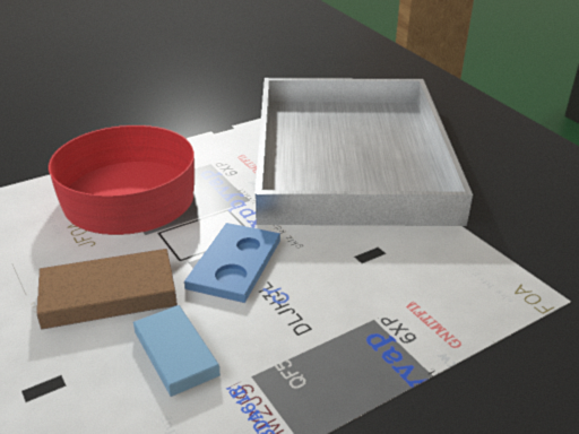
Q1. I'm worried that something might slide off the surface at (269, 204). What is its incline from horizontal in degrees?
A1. Around 90 degrees

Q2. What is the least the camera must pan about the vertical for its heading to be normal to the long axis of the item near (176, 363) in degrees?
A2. Around 59 degrees

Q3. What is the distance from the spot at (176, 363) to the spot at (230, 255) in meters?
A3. Around 0.123 m

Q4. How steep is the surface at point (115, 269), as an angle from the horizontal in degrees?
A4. Around 0 degrees

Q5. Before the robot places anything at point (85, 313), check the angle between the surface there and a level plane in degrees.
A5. Around 90 degrees

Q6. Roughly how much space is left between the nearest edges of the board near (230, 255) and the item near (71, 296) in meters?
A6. Around 0.008 m

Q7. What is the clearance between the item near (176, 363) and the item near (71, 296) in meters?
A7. Around 0.011 m

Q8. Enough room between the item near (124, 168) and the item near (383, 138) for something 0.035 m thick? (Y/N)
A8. Y

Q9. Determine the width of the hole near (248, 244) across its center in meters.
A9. Around 0.020 m

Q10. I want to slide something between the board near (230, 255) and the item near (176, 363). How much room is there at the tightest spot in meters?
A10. Around 0.028 m

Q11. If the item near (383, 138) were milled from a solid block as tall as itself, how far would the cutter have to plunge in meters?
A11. Around 0.028 m

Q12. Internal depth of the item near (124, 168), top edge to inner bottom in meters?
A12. Around 0.039 m

